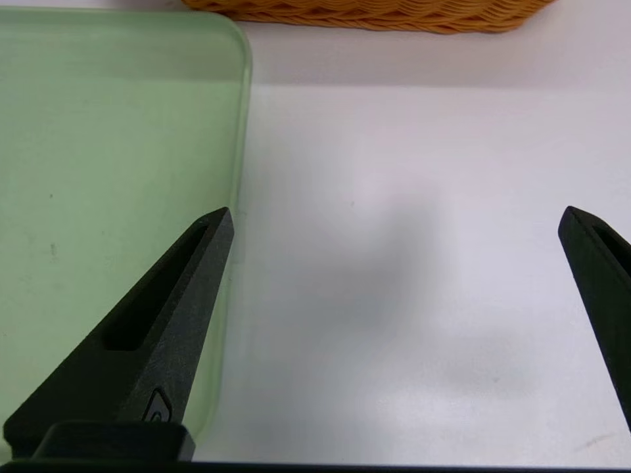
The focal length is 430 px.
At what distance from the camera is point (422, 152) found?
26.0 cm

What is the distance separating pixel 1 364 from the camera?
0.826ft

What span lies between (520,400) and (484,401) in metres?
0.020

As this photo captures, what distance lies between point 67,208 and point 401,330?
0.212 metres

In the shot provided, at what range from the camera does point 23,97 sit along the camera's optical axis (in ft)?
0.961

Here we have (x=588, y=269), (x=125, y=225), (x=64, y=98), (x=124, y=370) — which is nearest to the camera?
(x=124, y=370)

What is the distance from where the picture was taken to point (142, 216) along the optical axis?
0.870ft

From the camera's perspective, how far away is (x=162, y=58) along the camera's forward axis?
29.1 centimetres

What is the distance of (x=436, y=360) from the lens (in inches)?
9.02

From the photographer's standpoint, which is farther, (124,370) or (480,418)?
(480,418)

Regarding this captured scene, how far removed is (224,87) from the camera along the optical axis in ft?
0.926

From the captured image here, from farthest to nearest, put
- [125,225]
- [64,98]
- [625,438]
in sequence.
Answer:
[64,98], [125,225], [625,438]

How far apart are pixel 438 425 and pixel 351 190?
5.55 inches

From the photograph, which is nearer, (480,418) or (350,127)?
(480,418)

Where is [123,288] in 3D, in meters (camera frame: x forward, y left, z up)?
(0.256, 0.109, -0.030)

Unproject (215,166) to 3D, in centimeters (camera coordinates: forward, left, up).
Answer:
(26.9, 6.0, 4.3)

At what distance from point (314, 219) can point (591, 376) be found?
0.586 ft

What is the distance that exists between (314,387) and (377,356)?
0.038m

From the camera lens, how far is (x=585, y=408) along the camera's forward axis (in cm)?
21.4

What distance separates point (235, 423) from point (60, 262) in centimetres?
13.9

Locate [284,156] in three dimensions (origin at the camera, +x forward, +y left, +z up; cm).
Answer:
(26.9, 1.9, 5.0)

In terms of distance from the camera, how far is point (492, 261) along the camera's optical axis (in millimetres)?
239

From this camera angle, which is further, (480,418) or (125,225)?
(125,225)
